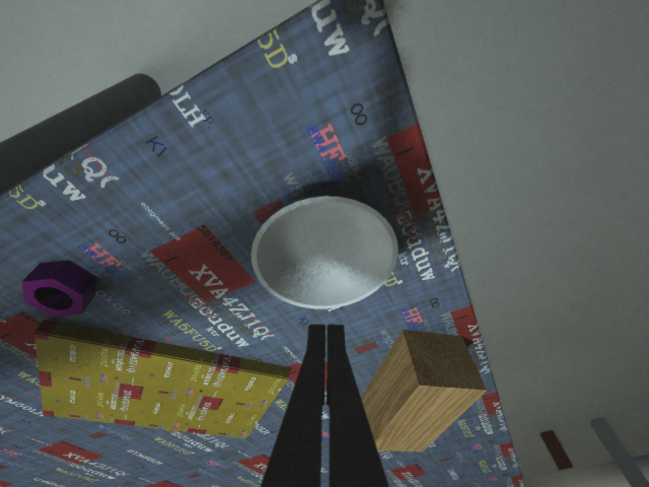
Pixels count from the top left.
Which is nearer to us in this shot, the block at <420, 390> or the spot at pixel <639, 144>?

block at <420, 390>

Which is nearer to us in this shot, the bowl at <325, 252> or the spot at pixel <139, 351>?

bowl at <325, 252>

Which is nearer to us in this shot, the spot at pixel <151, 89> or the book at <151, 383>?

book at <151, 383>

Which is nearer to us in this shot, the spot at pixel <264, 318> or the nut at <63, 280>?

nut at <63, 280>

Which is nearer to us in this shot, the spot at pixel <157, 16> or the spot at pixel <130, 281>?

spot at pixel <130, 281>

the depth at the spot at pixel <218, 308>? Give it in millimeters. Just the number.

239

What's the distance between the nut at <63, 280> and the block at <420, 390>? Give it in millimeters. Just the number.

245

